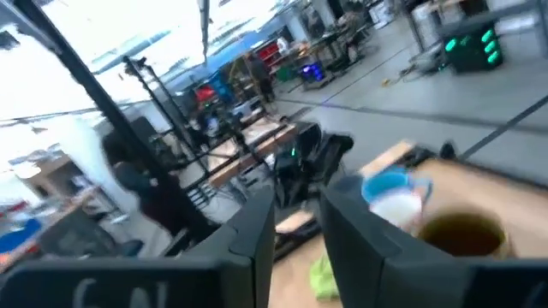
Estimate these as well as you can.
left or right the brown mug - right
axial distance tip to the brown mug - 19.8 cm
